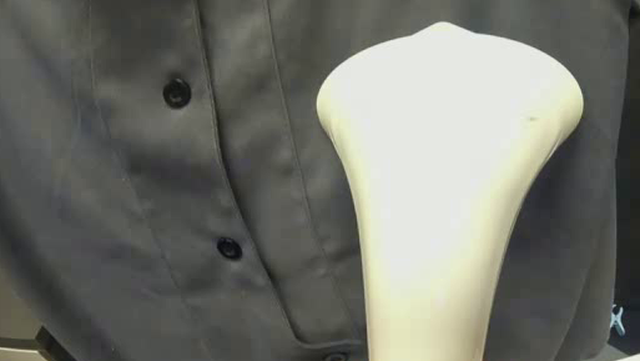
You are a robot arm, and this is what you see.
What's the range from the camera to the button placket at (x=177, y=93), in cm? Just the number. 18.3
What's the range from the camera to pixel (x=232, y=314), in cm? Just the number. 23.4
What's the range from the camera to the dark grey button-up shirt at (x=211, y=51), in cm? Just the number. 17.6
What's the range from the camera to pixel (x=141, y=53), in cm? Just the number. 17.8
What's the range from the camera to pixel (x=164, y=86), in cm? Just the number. 18.3
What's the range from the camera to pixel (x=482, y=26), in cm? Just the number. 17.2
